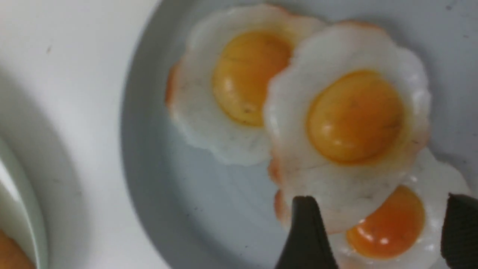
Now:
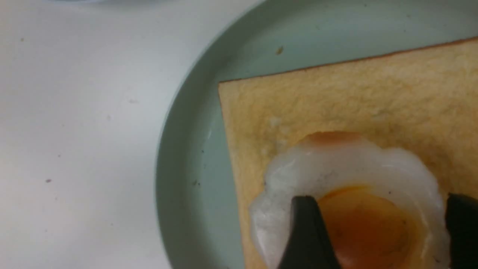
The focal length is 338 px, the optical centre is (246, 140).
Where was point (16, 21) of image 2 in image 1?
out of view
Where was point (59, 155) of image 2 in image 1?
out of view
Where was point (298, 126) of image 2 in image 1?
out of view
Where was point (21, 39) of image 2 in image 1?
out of view
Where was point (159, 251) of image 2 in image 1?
out of view
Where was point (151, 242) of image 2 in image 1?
out of view
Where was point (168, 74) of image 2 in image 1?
out of view
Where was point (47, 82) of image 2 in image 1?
out of view
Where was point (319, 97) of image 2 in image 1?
out of view
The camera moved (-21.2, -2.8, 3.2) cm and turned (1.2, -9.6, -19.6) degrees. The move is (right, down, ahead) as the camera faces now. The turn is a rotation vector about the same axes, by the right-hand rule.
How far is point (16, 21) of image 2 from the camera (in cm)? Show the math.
Same point in image 1: out of view, so can't triangulate
Depth by eye ≈ 19.9 cm
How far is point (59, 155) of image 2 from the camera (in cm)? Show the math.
Same point in image 1: out of view, so can't triangulate
Depth by eye ≈ 20.5 cm
